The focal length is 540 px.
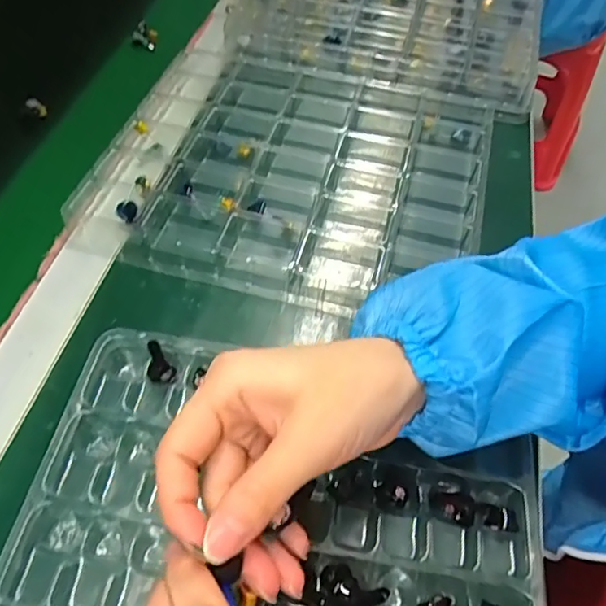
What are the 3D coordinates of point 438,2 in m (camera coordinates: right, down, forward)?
(0.145, -0.323, 0.577)

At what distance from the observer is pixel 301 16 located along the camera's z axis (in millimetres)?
546

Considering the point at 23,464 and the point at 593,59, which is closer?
the point at 23,464

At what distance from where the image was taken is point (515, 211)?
0.465 m

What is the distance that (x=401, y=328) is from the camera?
0.241 metres

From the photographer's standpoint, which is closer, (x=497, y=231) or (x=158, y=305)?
(x=158, y=305)

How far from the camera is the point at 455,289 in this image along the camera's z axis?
0.259 meters

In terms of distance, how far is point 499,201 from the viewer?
46.4cm

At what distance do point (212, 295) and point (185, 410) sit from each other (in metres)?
0.169

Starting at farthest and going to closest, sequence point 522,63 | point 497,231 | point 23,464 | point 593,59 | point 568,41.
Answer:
point 593,59, point 568,41, point 522,63, point 497,231, point 23,464

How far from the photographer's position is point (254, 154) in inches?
17.35

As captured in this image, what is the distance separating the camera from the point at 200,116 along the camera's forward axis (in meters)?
0.467

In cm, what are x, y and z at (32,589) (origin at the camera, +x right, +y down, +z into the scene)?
(-12.7, 13.4, 24.8)

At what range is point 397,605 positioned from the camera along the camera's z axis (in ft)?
0.866

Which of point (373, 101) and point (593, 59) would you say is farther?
point (593, 59)

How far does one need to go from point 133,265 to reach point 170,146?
12.2 centimetres

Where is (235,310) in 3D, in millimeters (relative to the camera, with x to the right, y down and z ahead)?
(-46, 5, 364)

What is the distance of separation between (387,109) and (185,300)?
280mm

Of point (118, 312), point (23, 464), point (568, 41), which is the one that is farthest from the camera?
point (568, 41)

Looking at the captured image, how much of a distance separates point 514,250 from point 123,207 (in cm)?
27.2

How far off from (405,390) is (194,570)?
0.106 m

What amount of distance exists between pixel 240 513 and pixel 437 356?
0.104m

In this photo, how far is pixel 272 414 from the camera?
215 mm
